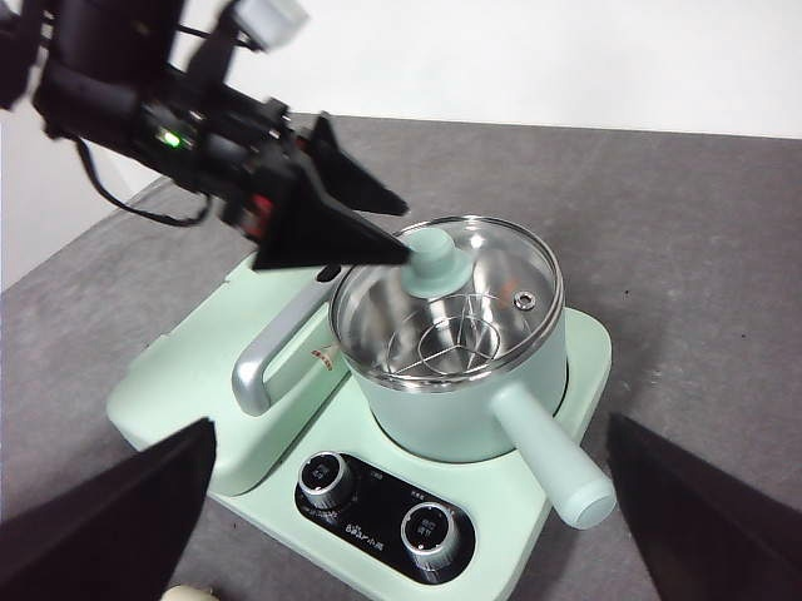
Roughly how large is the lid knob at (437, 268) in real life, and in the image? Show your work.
Real span ≈ 4.3 cm
Edge pixels: (437, 228), (437, 296)
Span in pixels = 296 - 228 = 68 px
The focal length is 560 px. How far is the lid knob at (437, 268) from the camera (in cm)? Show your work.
Distance from the camera = focal length × real span / span in pixels = 560 × 4.3 / 68 = 35.4 cm
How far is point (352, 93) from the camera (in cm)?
93.5
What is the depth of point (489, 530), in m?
0.347
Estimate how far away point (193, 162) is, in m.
0.296
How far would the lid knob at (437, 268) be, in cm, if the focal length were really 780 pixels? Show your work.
Distance from the camera = focal length × real span / span in pixels = 780 × 4.3 / 68 = 49.3 cm
